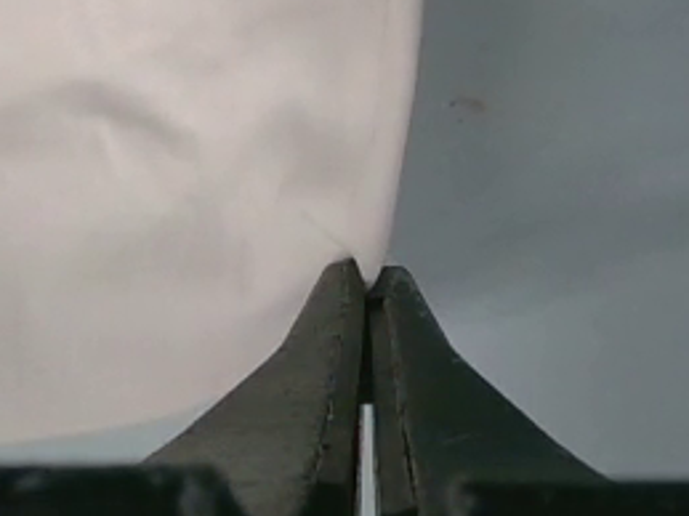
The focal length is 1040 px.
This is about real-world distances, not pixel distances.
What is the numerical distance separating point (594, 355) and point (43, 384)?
0.362 ft

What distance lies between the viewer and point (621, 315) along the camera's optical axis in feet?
0.648

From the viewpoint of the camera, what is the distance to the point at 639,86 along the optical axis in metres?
0.188

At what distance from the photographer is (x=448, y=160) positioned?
0.196m

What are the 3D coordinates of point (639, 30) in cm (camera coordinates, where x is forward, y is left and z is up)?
(18.6, -5.4, 4.2)

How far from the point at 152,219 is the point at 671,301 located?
0.101 metres

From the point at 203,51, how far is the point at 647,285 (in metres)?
0.095

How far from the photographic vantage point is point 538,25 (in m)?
0.188

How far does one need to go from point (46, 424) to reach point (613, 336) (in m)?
0.115

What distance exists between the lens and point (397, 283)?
0.442 feet

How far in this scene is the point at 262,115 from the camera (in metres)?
0.195

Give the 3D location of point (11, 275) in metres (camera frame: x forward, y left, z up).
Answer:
(0.212, 0.067, -0.003)

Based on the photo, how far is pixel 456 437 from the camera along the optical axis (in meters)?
0.087

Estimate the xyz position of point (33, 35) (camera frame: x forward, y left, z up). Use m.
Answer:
(0.201, 0.060, 0.043)

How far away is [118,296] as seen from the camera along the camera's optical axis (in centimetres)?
21.0

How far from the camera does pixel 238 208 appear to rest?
20.1cm

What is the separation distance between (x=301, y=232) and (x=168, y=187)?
0.029 metres
